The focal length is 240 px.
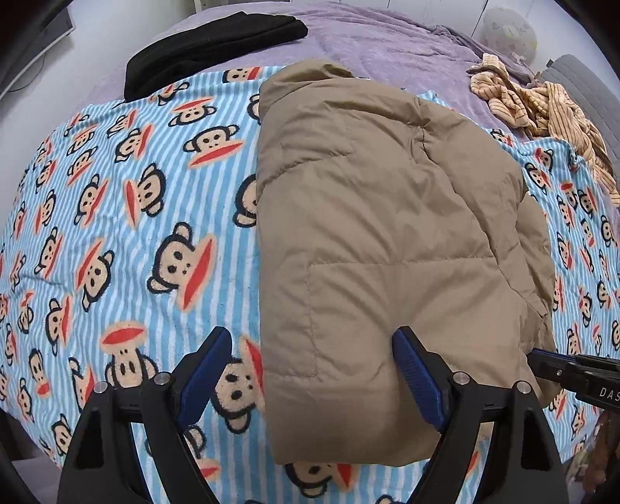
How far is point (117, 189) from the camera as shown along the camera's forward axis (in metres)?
0.232

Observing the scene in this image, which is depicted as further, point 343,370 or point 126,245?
point 126,245

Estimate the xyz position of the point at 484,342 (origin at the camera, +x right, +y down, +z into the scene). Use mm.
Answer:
(98, 44, 104)

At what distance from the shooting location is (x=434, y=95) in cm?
35.1

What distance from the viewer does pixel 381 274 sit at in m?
0.117

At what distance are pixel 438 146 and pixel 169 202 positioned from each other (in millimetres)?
274

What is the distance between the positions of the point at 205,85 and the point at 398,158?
1.312 ft

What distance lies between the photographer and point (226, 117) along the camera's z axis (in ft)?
0.939

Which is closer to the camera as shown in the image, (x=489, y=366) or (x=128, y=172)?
(x=489, y=366)

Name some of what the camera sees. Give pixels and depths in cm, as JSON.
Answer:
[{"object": "monkey-print blanket", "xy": [116, 232], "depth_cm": 21.6}, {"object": "tan puffer jacket", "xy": [379, 232], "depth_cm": 12.3}]

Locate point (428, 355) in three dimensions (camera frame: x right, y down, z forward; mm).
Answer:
(47, 37, 83)

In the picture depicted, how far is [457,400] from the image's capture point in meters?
0.058

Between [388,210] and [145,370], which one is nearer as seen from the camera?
[388,210]

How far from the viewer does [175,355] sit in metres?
0.183

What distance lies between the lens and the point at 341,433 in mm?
97

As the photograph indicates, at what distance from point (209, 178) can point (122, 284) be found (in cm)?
15.7

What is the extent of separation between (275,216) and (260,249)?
0.024m

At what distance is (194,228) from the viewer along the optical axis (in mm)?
227
